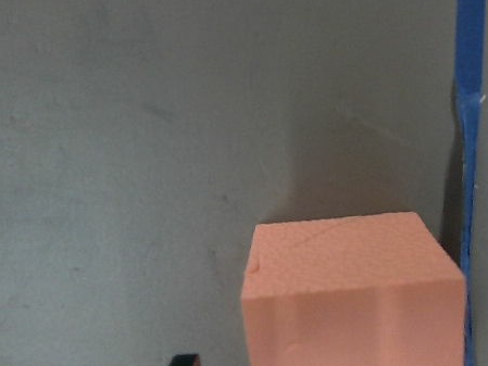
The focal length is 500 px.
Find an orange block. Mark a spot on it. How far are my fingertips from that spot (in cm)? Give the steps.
Where the fingertips would meet: at (351, 363), depth ≈ 16.0 cm
Orange block: at (353, 300), depth ≈ 12.8 cm
Ahead = object depth - fingertip depth = 12.8 - 16.0 = -3.2 cm
Right of the fingertips ≈ -0.2 cm
Down from the fingertips ≈ -2.8 cm
Straight-line distance = √(ahead² + right² + down²) = √((-3.2)² + (-0.2)² + (-2.8)²) = 4.3 cm
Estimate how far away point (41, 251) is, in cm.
18.3
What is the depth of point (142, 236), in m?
0.183
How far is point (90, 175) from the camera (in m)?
0.177
